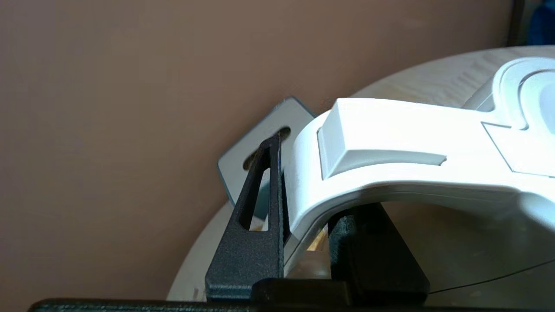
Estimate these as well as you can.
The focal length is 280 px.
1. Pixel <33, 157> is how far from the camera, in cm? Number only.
34.0
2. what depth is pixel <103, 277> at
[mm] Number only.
505
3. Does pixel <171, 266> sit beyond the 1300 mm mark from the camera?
No
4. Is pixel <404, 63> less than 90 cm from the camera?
Yes
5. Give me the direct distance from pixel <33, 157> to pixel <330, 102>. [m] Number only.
0.439
